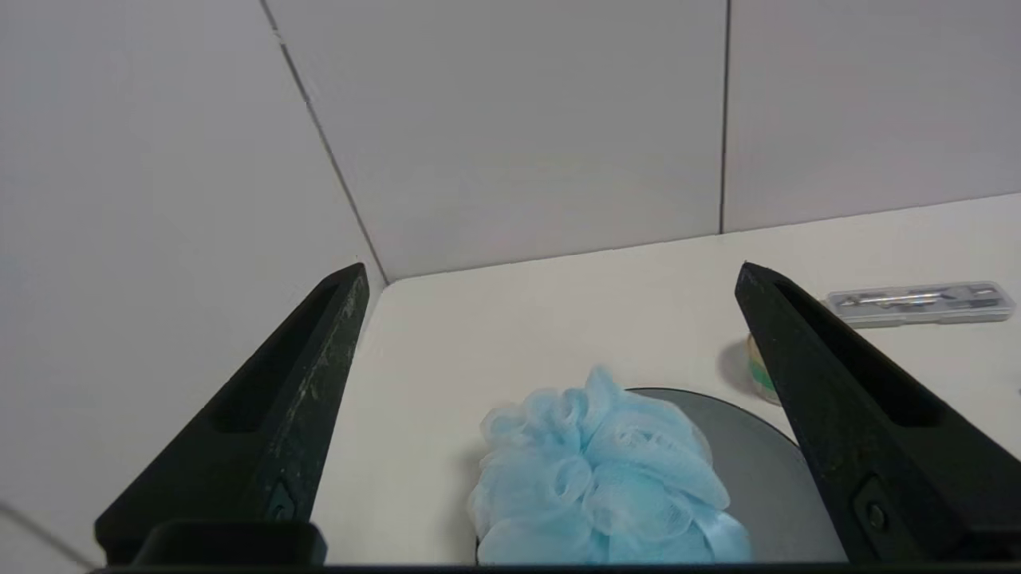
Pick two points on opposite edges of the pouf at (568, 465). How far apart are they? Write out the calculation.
Actual span ≈ 12.5 cm
Edges: (479, 466), (713, 464)
Span in the image = √((713 − 479)² + (466 − 464)²) = 234 px
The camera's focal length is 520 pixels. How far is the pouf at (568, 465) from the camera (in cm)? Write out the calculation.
Distance from the camera = focal length × actual span / span in the image = 520 × 12.5 / 234 = 27.8 cm
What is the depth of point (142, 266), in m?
0.309
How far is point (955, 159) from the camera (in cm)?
50.8
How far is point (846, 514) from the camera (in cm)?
8.3
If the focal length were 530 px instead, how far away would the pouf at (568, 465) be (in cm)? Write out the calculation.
Distance from the camera = focal length × actual span / span in the image = 530 × 12.5 / 234 = 28.3 cm
